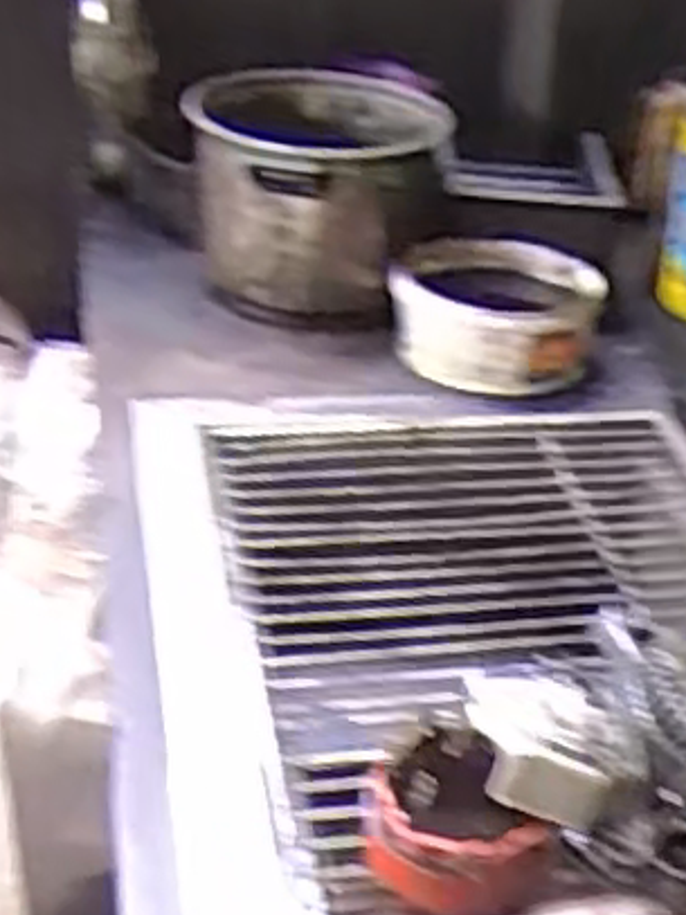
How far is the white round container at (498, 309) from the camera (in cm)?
136.4
